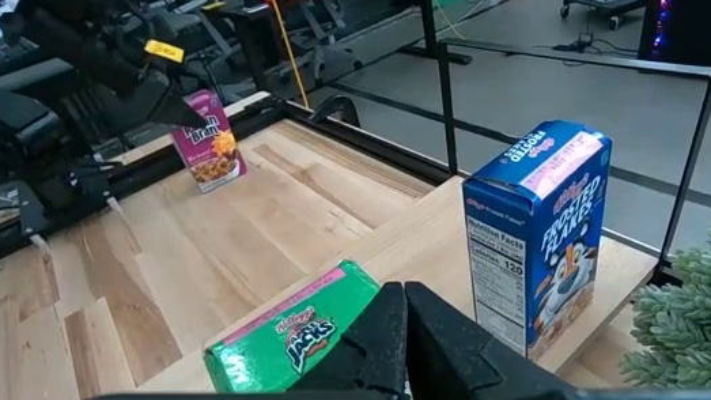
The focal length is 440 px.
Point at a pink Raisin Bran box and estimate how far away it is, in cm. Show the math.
Pixel: (208, 150)
Opposite edges: (180, 152), (230, 128)
Apparent size = √((230 − 180)² + (152 − 128)²) = 55 px
Real size ≈ 7.6 cm
Depth = focal length × real size ÷ apparent size = 440 × 7.6 ÷ 55 = 60.8 cm
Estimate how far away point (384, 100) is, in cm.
320.0
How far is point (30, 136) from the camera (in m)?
0.559
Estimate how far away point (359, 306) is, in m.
0.172
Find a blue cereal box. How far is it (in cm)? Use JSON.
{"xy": [534, 195], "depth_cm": 20.3}
